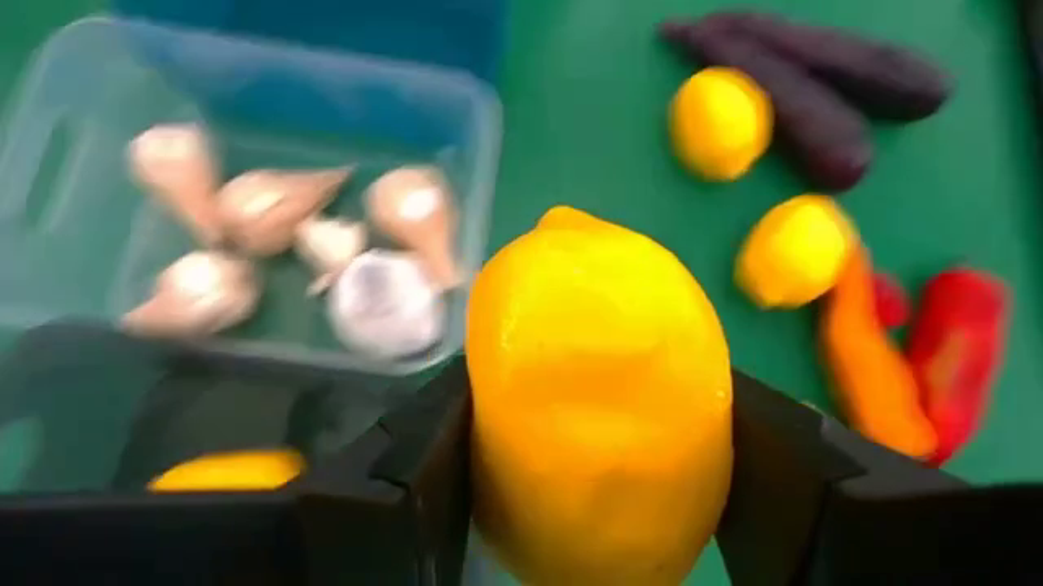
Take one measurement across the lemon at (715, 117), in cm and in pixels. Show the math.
True span ≈ 6.3 cm
Edges: (683, 85), (755, 158)
Span in pixels = √((755 − 683)² + (158 − 85)²) = 103 px
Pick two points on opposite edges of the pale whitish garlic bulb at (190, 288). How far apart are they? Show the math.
True span ≈ 3.9 cm
Edges: (190, 254), (190, 336)
Span in pixels = 336 − 254 = 82 px
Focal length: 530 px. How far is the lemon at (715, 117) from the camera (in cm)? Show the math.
Distance from the camera = focal length × true span ÷ span in pixels = 530 × 6.3 ÷ 103 = 32.4 cm
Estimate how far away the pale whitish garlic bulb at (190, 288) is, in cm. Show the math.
Distance from the camera = focal length × true span ÷ span in pixels = 530 × 3.9 ÷ 82 = 25.2 cm
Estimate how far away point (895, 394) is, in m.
0.29
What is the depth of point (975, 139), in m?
0.40
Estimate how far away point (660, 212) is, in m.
0.34
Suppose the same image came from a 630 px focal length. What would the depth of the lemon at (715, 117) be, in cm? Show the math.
Distance from the camera = focal length × true span ÷ span in pixels = 630 × 6.3 ÷ 103 = 38.5 cm
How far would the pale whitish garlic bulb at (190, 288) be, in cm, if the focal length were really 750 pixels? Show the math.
Distance from the camera = focal length × true span ÷ span in pixels = 750 × 3.9 ÷ 82 = 35.7 cm
